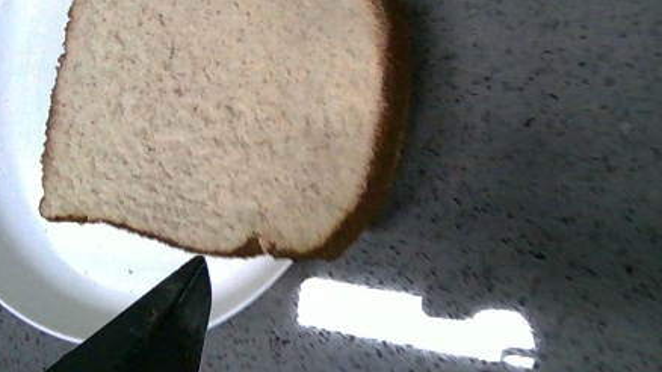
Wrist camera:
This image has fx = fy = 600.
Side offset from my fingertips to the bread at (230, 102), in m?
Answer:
0.060 metres to the left.
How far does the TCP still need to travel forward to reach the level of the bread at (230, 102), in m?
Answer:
~0.091 metres.
